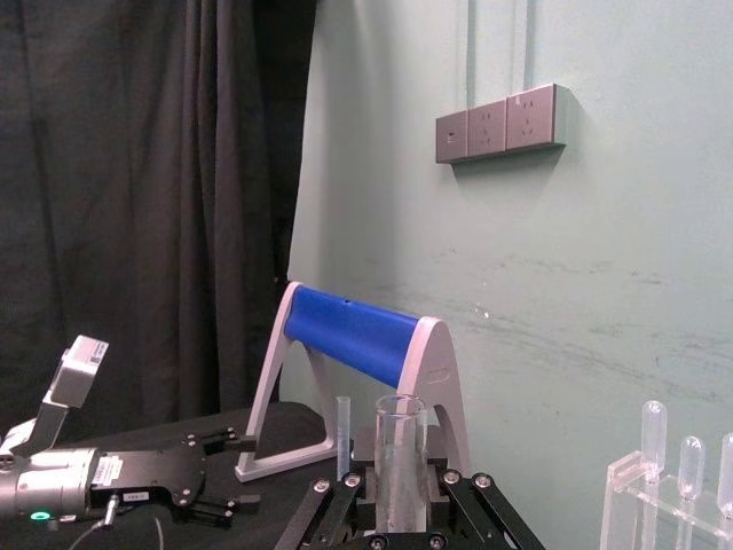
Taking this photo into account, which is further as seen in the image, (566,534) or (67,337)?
(67,337)

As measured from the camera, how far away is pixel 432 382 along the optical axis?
1.351ft

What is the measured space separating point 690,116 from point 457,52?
18.10 inches

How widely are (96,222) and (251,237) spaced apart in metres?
0.452

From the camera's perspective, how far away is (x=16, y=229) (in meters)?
1.060

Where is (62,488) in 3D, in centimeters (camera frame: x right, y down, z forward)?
(-26.7, 17.9, 38.7)

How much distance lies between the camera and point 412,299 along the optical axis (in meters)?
1.024

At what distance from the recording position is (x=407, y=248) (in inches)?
40.76

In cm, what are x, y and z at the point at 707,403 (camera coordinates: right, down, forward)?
(42.0, 15.2, 55.8)

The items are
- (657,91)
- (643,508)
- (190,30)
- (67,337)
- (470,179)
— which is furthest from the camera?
(67,337)

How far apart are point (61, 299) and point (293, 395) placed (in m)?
0.716

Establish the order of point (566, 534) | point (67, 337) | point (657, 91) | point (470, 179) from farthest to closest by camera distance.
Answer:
point (67, 337)
point (470, 179)
point (566, 534)
point (657, 91)

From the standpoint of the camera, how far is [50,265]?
1095 millimetres

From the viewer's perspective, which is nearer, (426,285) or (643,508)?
(643,508)

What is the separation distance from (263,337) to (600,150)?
0.743 metres

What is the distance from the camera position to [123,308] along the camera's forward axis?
1165mm

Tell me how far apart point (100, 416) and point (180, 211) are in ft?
1.930

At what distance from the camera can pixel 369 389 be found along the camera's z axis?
45.90 inches

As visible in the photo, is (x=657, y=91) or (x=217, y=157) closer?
(x=657, y=91)

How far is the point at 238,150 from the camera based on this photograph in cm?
94.8

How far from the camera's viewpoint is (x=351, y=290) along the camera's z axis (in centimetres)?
124.3

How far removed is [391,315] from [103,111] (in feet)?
3.388

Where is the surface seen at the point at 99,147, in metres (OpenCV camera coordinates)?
(-0.669, -0.333, 1.100)
